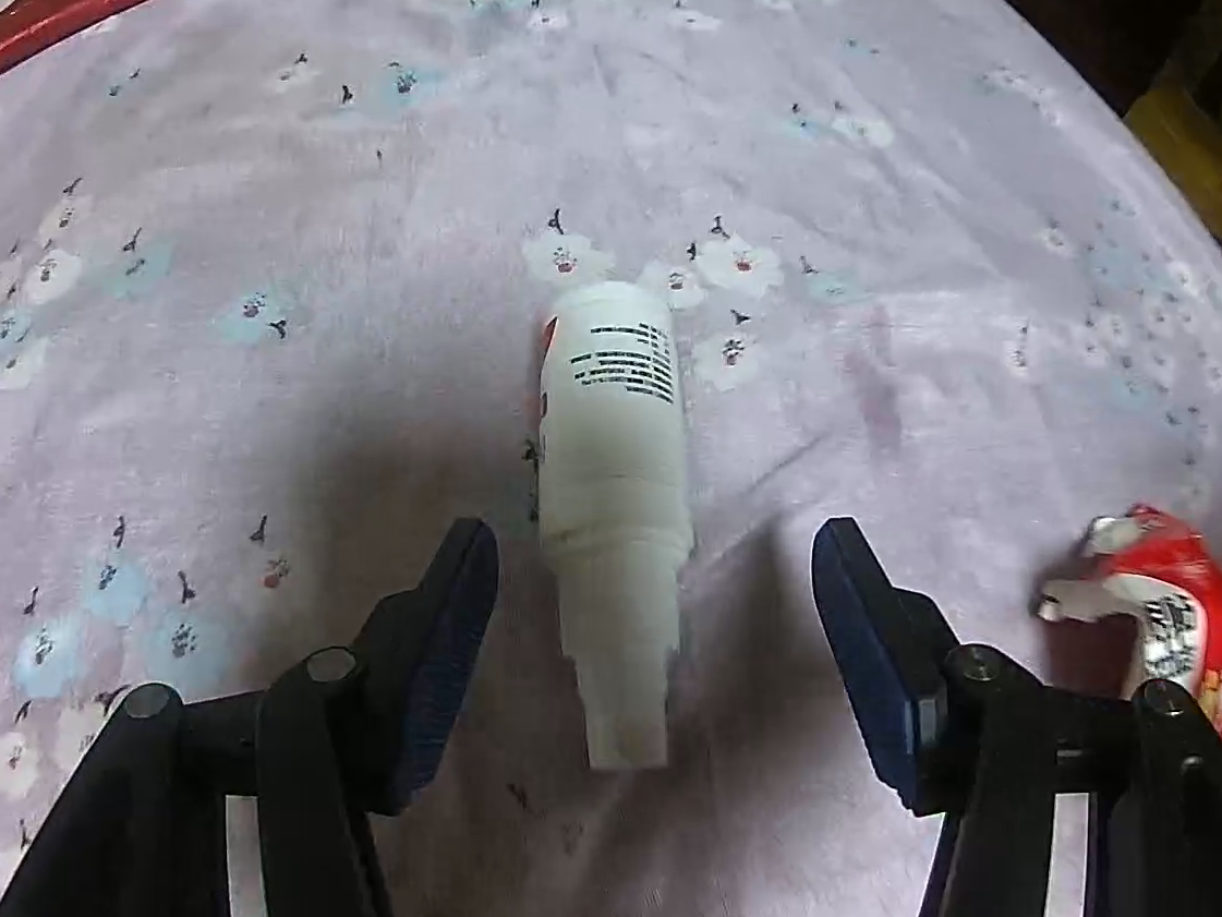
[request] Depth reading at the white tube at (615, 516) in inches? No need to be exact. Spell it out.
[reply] five inches
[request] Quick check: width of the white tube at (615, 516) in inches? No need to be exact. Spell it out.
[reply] one inch
